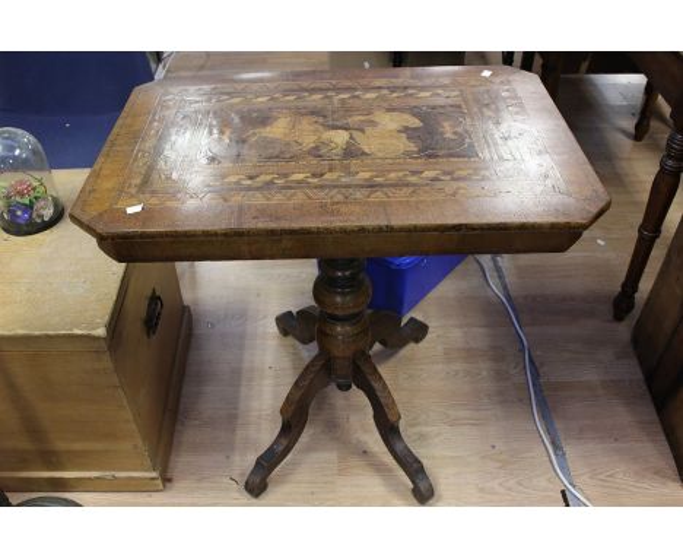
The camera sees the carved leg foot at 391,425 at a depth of 2.00 m.
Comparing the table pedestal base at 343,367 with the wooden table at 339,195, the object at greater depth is the table pedestal base.
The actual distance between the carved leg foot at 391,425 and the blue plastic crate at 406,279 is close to 0.44 m.
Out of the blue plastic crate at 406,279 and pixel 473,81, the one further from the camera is the blue plastic crate at 406,279.
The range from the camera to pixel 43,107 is 2.46 m.
